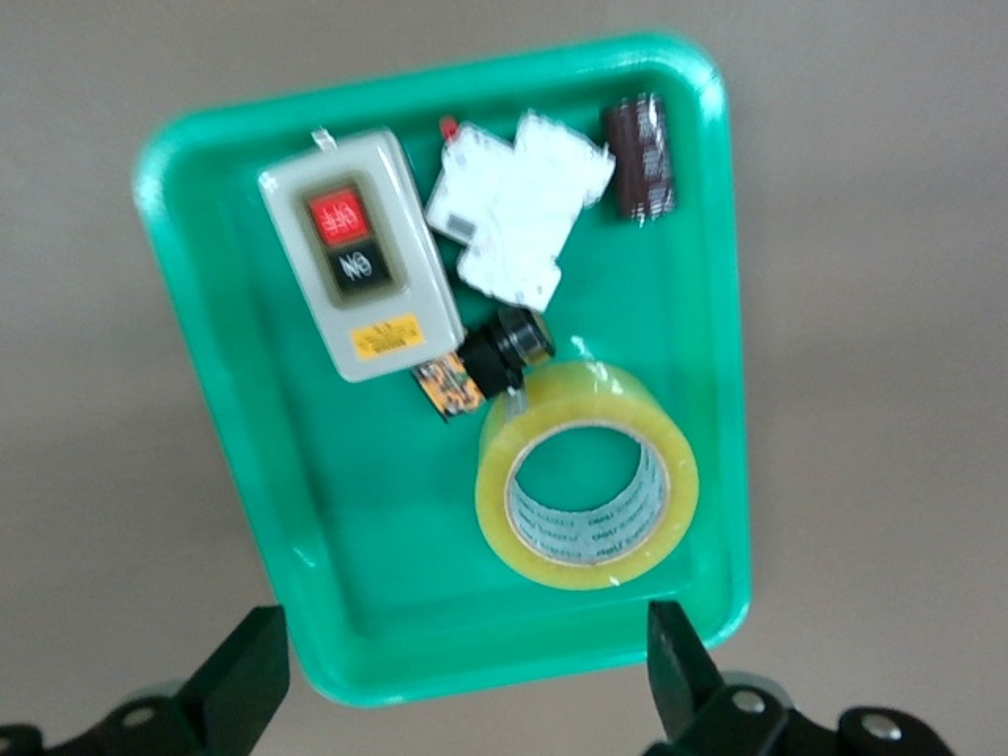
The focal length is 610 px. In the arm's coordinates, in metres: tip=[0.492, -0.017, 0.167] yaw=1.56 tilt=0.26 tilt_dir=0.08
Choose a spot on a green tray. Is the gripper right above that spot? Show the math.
Green tray: at (363, 536)
Where the gripper would land: (479, 407)
Gap right in the picture ≈ -0.072 m
Gap up in the picture ≈ -0.090 m
Picture right, in the arm's axes = (cos(yaw), sin(yaw)) = (cos(1.56), sin(1.56)) = (0.011, 1.000)
Picture up, in the arm's axes = (-sin(yaw), cos(yaw)) = (-1.000, 0.011)
Move = gap right × picture right + gap up × picture up = -0.072 × (0.011, 1.000) + (-0.090) × (-1.000, 0.011) = (0.089, -0.073) m
Goal = tip + move = (0.492, -0.017) + (0.089, -0.073) = (0.581, -0.090) m
Length of the move = √(0.089² + (-0.073)²) = 0.115 m
Lined up (within 0.02 m)? 0.115 ≥ 0.02, so no
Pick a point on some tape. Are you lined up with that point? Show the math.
Tape: at (588, 495)
Where the gripper would land: (479, 407)
Gap right in the picture ≈ 0.061 m
Gap up in the picture ≈ -0.068 m
Picture right, in the arm's axes = (cos(yaw), sin(yaw)) = (cos(1.56), sin(1.56)) = (0.011, 1.000)
Picture up, in the arm's axes = (-sin(yaw), cos(yaw)) = (-1.000, 0.011)
Move = gap right × picture right + gap up × picture up = 0.061 × (0.011, 1.000) + (-0.068) × (-1.000, 0.011) = (0.069, 0.060) m
Goal = tip + move = (0.492, -0.017) + (0.069, 0.060) = (0.561, 0.043) m
Length of the move = √(0.069² + 0.060²) = 0.091 m
Lined up (within 0.02 m)? 0.091 ≥ 0.02, so no
